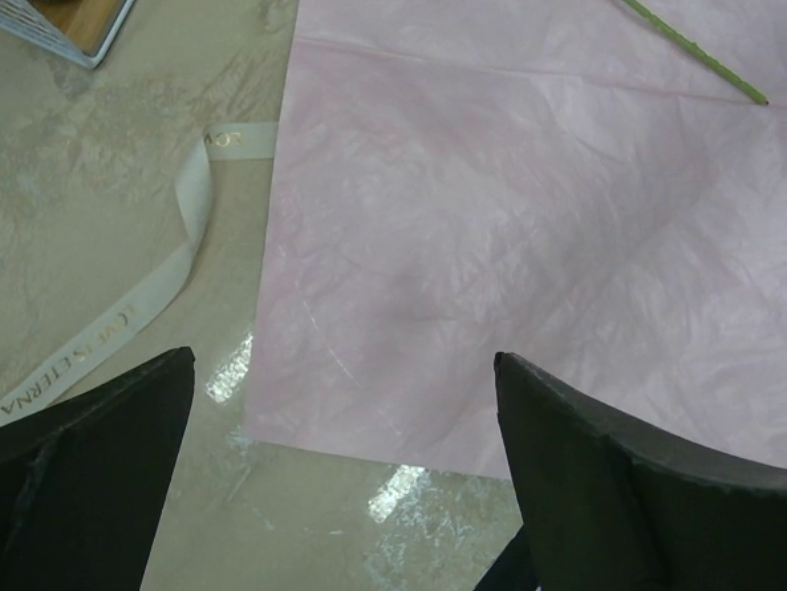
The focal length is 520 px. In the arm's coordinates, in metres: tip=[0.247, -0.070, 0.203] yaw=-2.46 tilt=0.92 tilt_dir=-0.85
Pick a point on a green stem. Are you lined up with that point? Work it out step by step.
Green stem: pixel (690, 47)
Spot straight below the gripper: (370, 338)
Gap right in the picture ≈ 0.215 m
Gap up in the picture ≈ 0.195 m
Picture right, in the arm's axes = (cos(yaw), sin(yaw)) = (cos(-2.46), sin(-2.46)) = (-0.777, -0.630)
Picture up, in the arm's axes = (-sin(yaw), cos(yaw)) = (0.630, -0.777)
Move = gap right · picture right + gap up · picture up = 0.215 · (-0.777, -0.630) + 0.195 · (0.630, -0.777) = (-0.044, -0.287) m
Target = tip + move = (0.247, -0.070) + (-0.044, -0.287) = (0.203, -0.357) m
Length of the move = √((-0.044)² + (-0.287)²) = 0.290 m
Lined up (within 0.02 m)? 0.290 ≥ 0.02, so no
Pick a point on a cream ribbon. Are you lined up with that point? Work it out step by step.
Cream ribbon: pixel (142, 304)
Spot straight below the gripper: (370, 338)
Gap right in the picture ≈ -0.152 m
Gap up in the picture ≈ 0.021 m
Picture right, in the arm's axes = (cos(yaw), sin(yaw)) = (cos(-2.46), sin(-2.46)) = (-0.777, -0.630)
Picture up, in the arm's axes = (-sin(yaw), cos(yaw)) = (0.630, -0.777)
Move = gap right · picture right + gap up · picture up = -0.152 · (-0.777, -0.630) + 0.021 · (0.630, -0.777) = (0.131, 0.079) m
Target = tip + move = (0.247, -0.070) + (0.131, 0.079) = (0.378, 0.009) m
Length of the move = √(0.131² + 0.079²) = 0.153 m
Lined up (within 0.02 m)? 0.153 ≥ 0.02, so no
